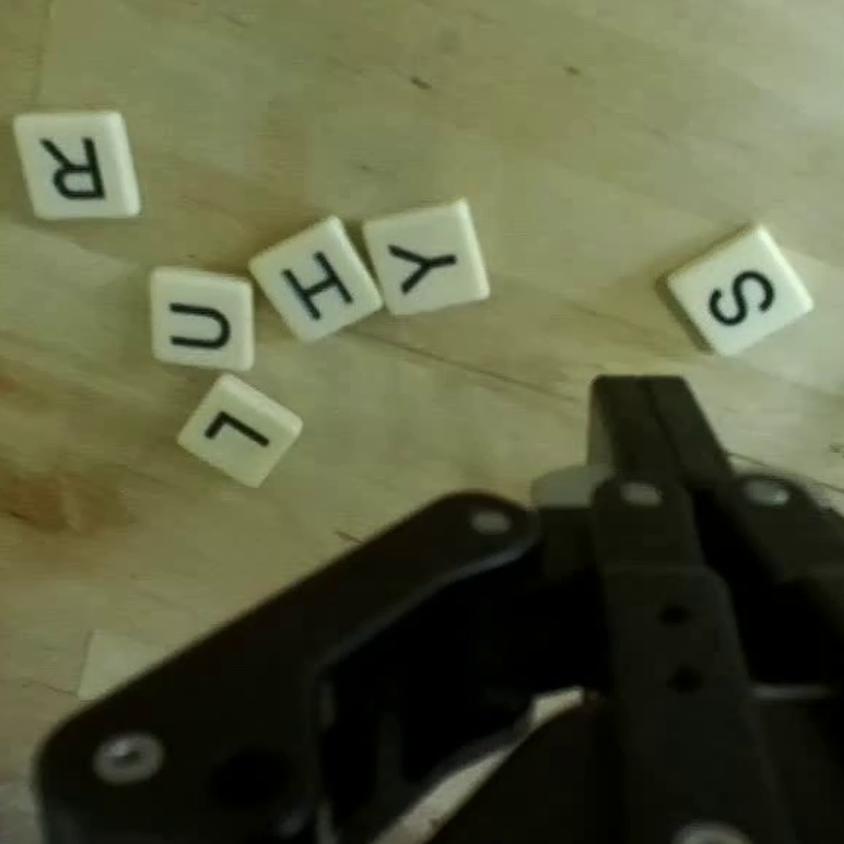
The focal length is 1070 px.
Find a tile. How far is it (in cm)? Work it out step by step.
Location: (742, 293)
Edges: (690, 321), (789, 265)
Apparent size = √((789 - 690)² + (321 - 265)²) = 114 px
Real size ≈ 1.9 cm
Depth = focal length · real size / apparent size = 1070 · 1.9 / 114 = 17.8 cm
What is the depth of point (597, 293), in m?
0.194
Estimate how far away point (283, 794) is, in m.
0.086
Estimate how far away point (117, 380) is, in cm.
21.3
